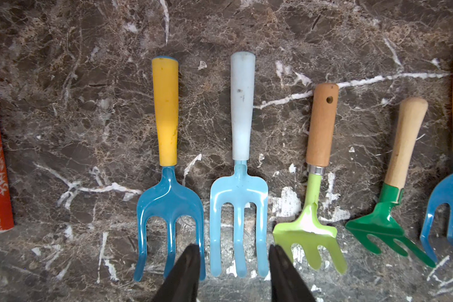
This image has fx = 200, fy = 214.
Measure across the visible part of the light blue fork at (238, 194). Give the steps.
Real span ≈ 21.7 cm
Edges: (237, 52), (239, 276)
Apparent span = √((239 − 237)² + (276 − 52)²) = 224 px
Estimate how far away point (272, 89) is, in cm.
22.3
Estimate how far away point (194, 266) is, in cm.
8.5
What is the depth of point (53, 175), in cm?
21.7
